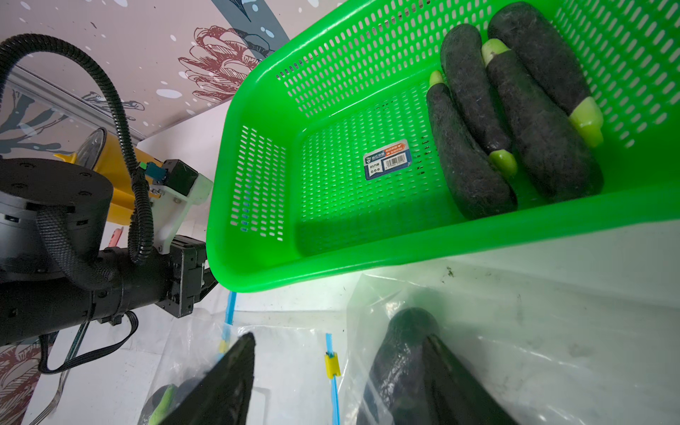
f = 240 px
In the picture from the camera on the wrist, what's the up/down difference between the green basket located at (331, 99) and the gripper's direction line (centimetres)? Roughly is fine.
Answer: 7 up
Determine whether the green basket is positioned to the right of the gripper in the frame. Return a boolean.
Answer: false
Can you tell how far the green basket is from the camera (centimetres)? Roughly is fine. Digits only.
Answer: 32
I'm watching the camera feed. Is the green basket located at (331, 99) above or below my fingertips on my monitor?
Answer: above
